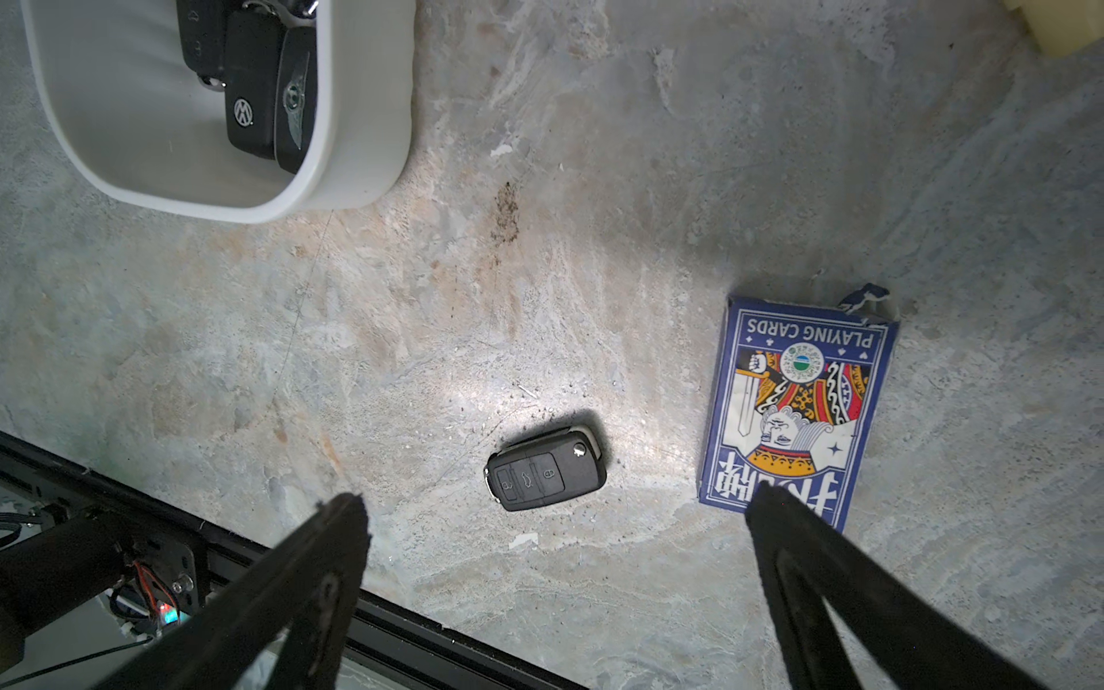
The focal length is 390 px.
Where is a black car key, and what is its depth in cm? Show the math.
Position in the image: (549, 468)
Edge pixels: (489, 488), (600, 453)
Apparent size = √((600 − 489)² + (488 − 453)²) = 116 px
Actual size ≈ 6.2 cm
Depth = focal length × actual size ÷ apparent size = 390 × 6.2 ÷ 116 = 20.8 cm
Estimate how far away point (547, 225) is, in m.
0.194
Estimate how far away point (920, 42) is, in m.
0.150
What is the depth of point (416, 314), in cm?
21.9
